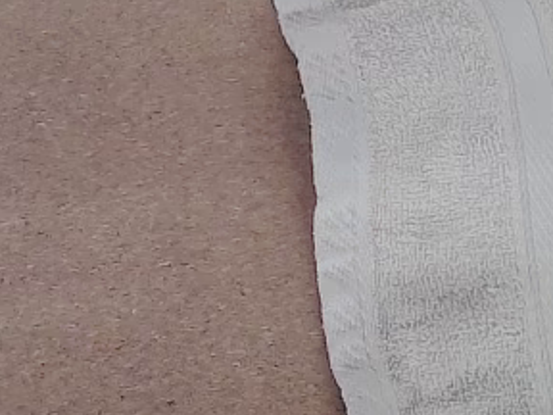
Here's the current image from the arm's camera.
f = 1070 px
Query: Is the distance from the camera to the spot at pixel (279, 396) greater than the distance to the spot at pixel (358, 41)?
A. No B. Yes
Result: A
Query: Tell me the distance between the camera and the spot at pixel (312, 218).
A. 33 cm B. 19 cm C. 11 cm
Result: A
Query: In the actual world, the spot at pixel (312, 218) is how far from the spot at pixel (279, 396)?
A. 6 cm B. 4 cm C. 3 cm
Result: A
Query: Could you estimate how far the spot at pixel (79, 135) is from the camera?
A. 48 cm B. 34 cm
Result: B
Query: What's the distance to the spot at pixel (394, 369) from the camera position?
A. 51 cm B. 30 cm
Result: B
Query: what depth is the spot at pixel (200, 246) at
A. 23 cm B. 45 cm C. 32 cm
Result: C
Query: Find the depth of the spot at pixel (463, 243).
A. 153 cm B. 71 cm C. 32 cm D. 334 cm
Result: C
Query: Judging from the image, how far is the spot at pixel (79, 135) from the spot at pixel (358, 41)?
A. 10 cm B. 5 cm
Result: A
